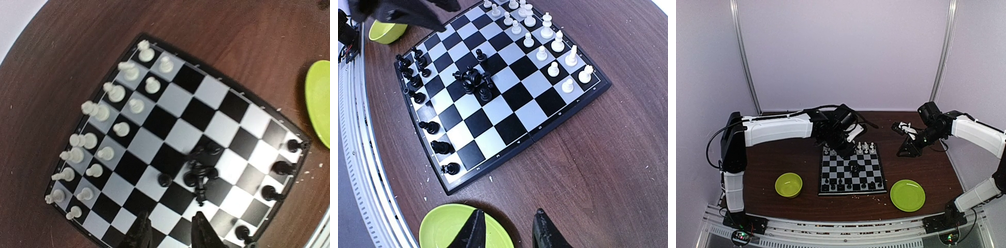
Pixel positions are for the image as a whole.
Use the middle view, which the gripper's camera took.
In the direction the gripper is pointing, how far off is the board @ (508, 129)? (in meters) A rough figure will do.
About 0.14 m.

